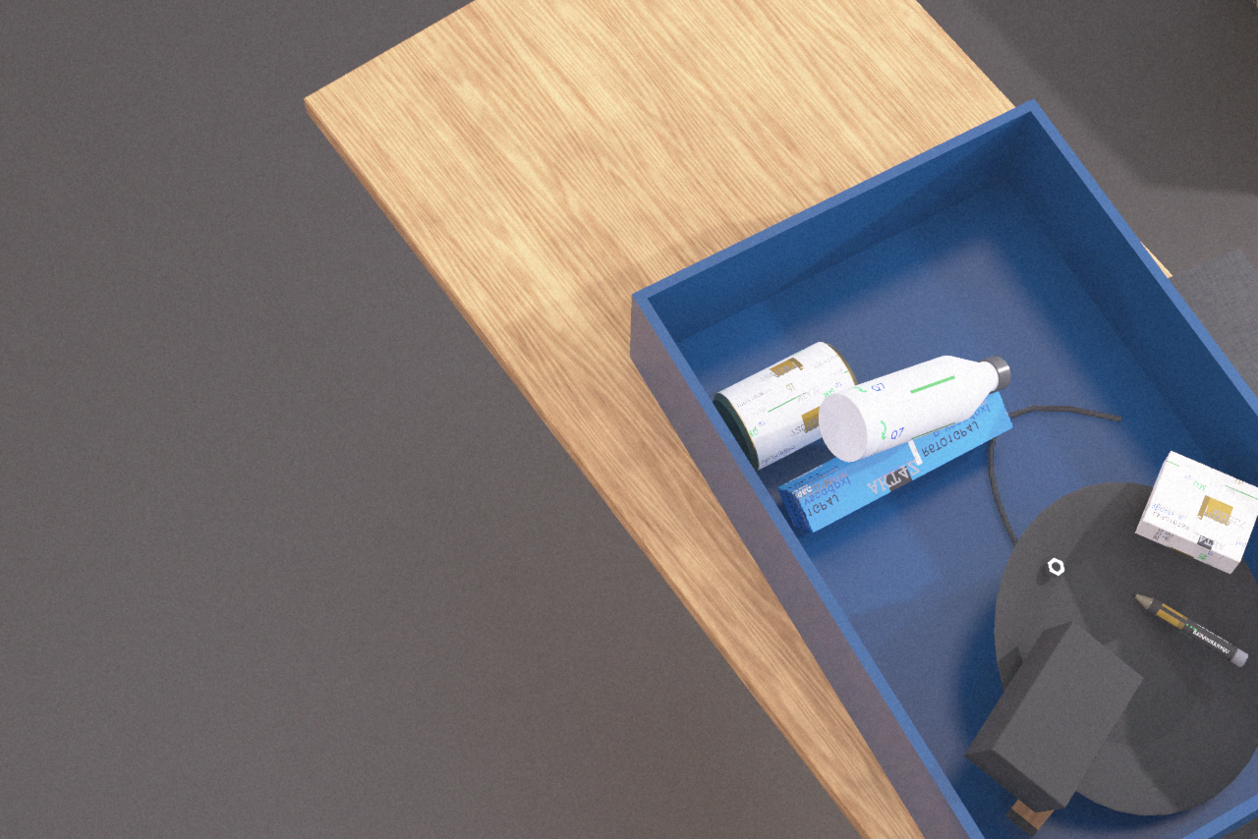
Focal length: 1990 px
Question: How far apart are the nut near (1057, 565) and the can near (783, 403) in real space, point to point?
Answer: about 0.26 m

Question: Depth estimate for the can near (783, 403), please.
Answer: about 1.65 m

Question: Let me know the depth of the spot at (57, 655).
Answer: about 2.49 m

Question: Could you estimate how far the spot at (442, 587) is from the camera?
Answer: about 2.53 m

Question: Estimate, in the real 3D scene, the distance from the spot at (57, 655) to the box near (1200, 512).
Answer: about 1.49 m

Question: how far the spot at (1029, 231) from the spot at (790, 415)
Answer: about 0.32 m

